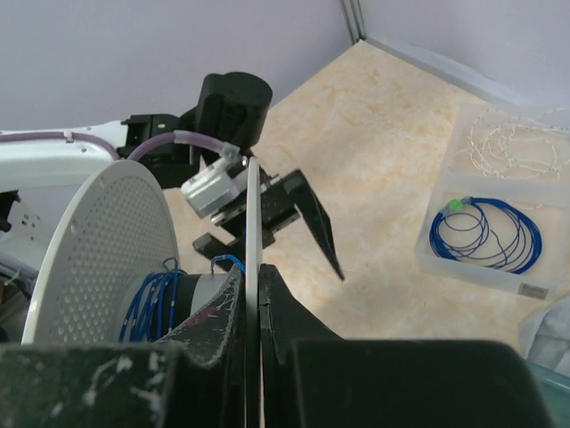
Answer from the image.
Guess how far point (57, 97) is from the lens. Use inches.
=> 28.6 in
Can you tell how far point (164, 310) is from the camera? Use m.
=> 0.182 m
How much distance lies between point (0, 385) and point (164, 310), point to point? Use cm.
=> 15.9 cm
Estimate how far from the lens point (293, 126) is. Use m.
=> 0.868 m
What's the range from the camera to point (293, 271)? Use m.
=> 0.670 m
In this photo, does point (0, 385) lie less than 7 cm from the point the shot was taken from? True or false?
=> true
